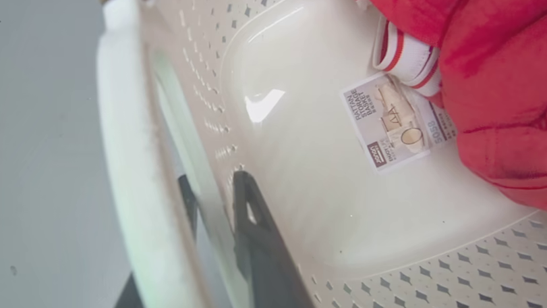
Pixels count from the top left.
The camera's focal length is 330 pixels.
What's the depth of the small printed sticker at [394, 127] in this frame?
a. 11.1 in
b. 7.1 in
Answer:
a. 11.1 in
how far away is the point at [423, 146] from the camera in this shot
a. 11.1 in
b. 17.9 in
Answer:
a. 11.1 in
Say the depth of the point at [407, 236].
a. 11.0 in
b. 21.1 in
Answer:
a. 11.0 in
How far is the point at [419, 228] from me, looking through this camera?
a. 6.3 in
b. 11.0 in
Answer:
b. 11.0 in
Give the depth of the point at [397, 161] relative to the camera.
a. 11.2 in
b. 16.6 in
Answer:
a. 11.2 in
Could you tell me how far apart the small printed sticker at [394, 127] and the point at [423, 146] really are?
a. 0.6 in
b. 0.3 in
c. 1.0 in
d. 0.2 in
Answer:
c. 1.0 in
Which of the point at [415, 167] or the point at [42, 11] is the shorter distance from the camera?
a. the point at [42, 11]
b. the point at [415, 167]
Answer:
b. the point at [415, 167]
